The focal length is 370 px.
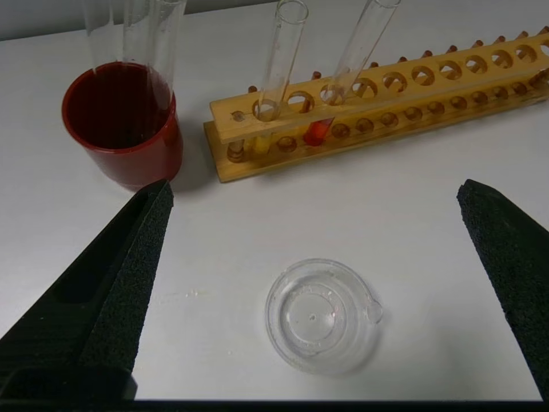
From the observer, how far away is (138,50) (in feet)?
0.914

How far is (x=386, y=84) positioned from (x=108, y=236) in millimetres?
297

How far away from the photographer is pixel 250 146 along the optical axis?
366mm

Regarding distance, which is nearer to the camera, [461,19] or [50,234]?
[50,234]

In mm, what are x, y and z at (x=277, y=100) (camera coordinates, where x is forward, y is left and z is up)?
(270, -3, 77)

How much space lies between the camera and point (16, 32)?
0.400m

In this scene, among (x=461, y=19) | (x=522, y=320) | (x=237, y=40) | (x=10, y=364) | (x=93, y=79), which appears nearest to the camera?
(x=10, y=364)

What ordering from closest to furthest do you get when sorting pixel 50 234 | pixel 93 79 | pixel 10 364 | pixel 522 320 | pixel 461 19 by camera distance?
pixel 10 364 < pixel 522 320 < pixel 93 79 < pixel 50 234 < pixel 461 19

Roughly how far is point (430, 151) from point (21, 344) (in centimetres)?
40.9

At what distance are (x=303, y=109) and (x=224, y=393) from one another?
0.241 metres

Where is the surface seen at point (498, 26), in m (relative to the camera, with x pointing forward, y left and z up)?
(0.480, -0.301, 0.242)

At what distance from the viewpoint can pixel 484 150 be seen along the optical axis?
41.2 centimetres

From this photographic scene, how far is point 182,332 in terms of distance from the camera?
0.314m

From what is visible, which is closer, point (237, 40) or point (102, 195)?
point (102, 195)

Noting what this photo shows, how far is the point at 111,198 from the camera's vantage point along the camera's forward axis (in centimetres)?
35.0

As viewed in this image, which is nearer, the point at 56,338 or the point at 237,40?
the point at 56,338

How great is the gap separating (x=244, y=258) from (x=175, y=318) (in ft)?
0.255

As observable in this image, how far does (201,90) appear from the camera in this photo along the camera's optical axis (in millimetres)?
399

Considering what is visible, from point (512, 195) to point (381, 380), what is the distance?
247mm

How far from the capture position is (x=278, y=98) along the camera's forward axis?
0.882 ft

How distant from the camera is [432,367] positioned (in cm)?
32.4

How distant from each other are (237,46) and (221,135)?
0.192 metres

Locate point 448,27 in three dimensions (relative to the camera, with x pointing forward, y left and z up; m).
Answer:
(0.468, -0.227, 0.232)
